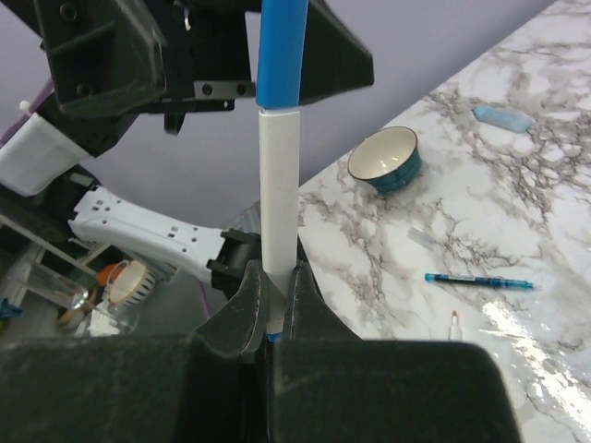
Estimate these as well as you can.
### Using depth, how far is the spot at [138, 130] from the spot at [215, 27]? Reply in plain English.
The distance from the spot at [138, 130] to the spot at [215, 27] is 521 mm.

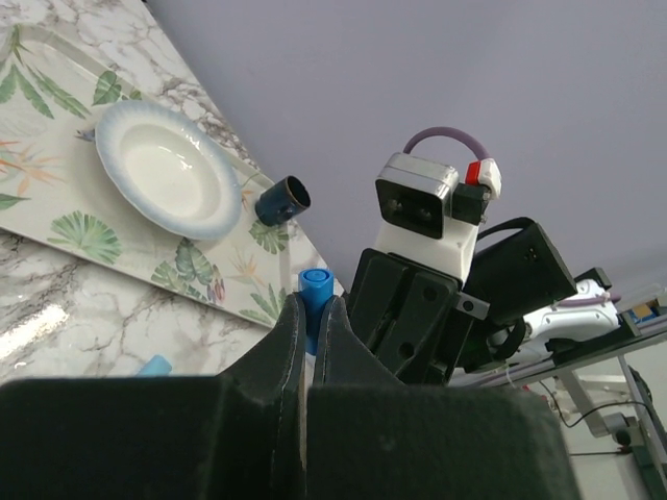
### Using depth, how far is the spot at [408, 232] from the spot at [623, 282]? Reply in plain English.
The distance from the spot at [408, 232] to the spot at [623, 282] is 711 mm.

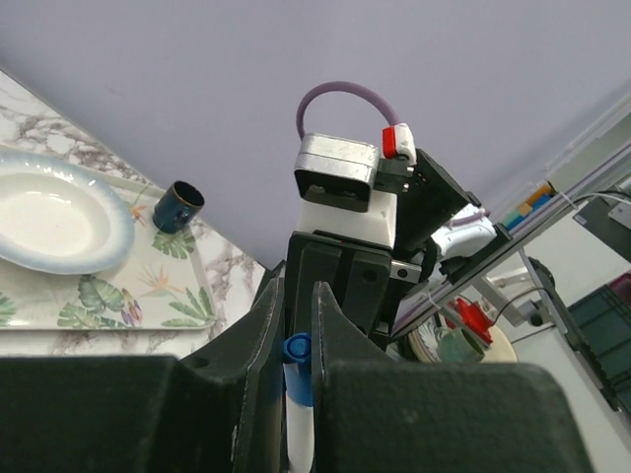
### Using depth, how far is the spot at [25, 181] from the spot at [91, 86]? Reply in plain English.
The distance from the spot at [25, 181] to the spot at [91, 86] is 318 mm.

